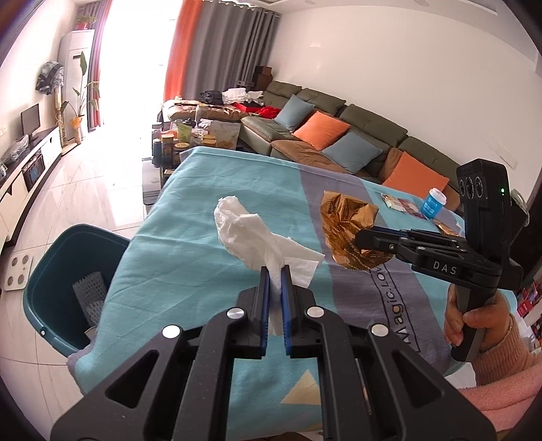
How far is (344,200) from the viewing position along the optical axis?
19.9 centimetres

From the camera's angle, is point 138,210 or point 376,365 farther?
point 138,210

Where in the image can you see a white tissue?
(244, 227)

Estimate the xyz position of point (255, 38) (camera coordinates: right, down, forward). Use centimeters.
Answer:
(-30.7, -305.3, 256.2)

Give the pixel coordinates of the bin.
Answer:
(50, 271)

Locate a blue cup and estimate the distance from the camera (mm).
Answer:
(433, 203), 437 mm

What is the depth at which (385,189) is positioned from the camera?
48.8cm

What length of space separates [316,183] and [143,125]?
3164 mm

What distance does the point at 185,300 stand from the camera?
6.21 inches

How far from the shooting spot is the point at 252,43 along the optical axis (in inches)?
102.81

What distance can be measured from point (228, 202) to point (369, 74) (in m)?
2.307

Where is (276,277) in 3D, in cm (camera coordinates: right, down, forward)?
(0.1, 3.2, 10.9)

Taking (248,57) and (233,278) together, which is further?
(248,57)

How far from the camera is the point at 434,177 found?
3.741 feet

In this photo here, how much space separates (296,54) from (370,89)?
1.489 m

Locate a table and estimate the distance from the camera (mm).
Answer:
[189,210], 249 mm

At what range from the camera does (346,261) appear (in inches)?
8.08

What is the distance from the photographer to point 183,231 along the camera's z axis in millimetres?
219

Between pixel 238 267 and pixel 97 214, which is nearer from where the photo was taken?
pixel 238 267

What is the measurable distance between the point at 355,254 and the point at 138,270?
21.5 centimetres

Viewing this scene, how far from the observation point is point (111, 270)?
25.5cm
